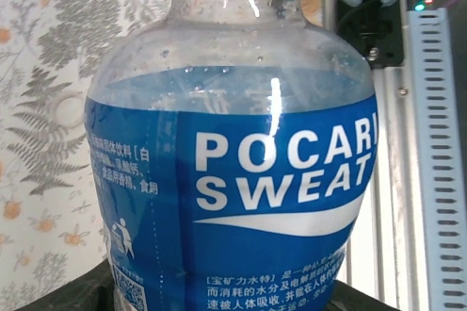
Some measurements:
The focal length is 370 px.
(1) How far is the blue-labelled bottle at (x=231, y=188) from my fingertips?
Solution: about 0.09 m
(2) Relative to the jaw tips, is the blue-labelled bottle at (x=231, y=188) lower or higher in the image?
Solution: higher
